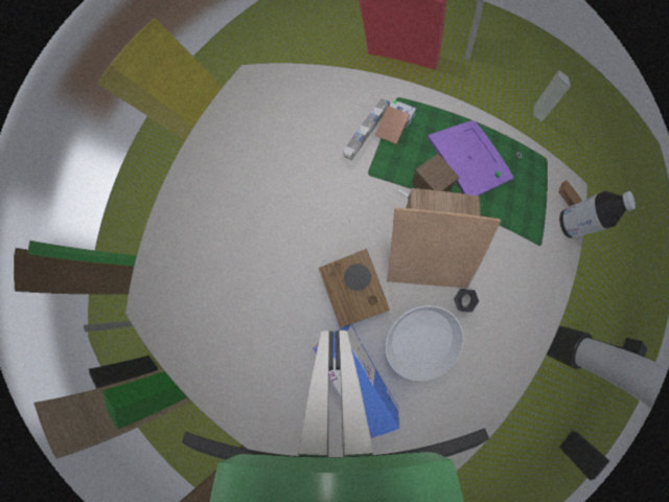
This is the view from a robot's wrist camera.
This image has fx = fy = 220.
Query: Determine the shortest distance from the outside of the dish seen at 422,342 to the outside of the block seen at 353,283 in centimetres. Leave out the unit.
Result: 2
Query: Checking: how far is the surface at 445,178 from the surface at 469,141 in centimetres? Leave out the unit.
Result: 14
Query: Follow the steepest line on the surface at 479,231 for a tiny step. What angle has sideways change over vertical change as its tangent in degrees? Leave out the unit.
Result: 39
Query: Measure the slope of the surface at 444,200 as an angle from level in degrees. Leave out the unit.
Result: 0
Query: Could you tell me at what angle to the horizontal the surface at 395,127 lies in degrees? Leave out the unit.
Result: 27
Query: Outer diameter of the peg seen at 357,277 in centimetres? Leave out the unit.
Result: 4
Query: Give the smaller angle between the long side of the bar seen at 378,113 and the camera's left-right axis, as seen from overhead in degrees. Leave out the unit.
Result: 57
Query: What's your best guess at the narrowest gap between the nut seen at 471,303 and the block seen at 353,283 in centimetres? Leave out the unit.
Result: 12
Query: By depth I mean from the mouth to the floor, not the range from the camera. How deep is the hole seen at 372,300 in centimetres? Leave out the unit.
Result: 1
